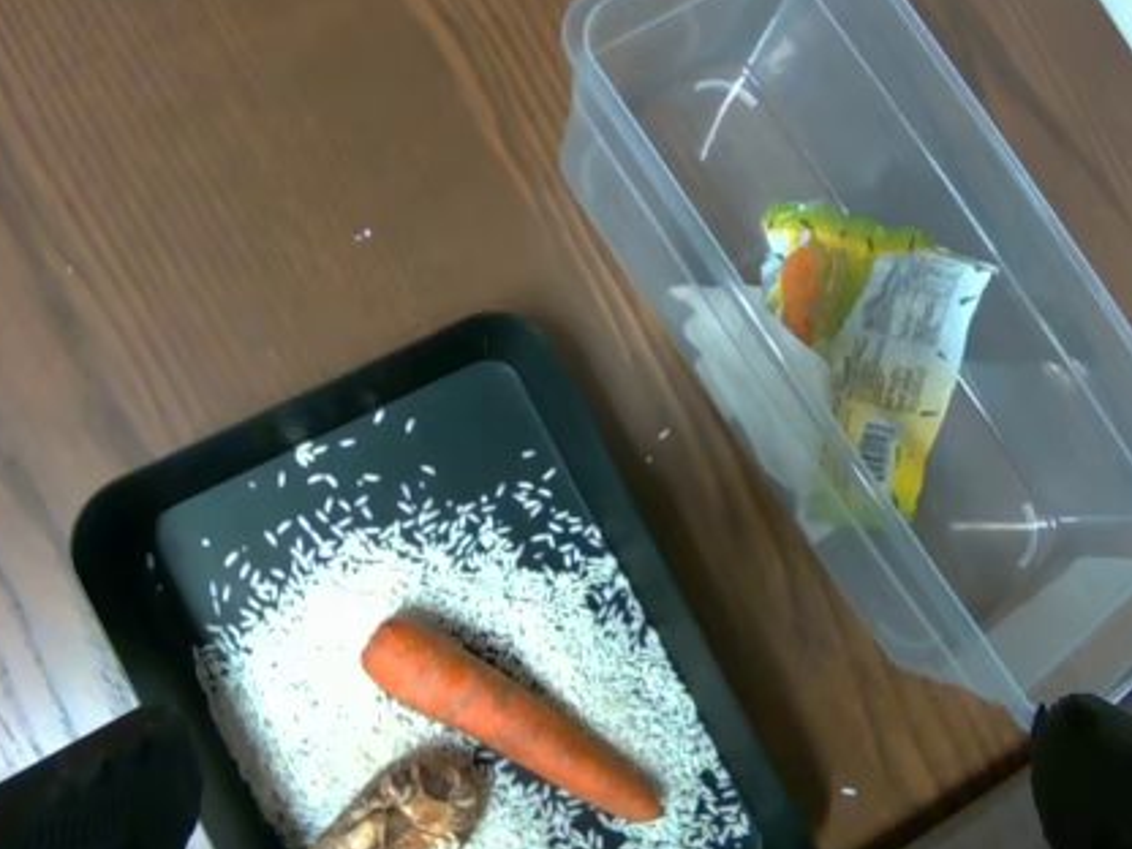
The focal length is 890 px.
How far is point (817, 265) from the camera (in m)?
0.363
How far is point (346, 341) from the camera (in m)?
0.376
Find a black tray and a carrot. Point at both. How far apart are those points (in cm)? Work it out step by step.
Black tray: pixel (151, 619), depth ≈ 33.5 cm
Carrot: pixel (423, 665), depth ≈ 33.2 cm
Offset across the image ≈ 10.6 cm
Depth offset = 33.5 - 33.2 = 0.3 cm
Distance = √(offset across the image² + depth offset²) = √(10.6² + 0.3²) = 10.6 cm
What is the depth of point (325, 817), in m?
0.340
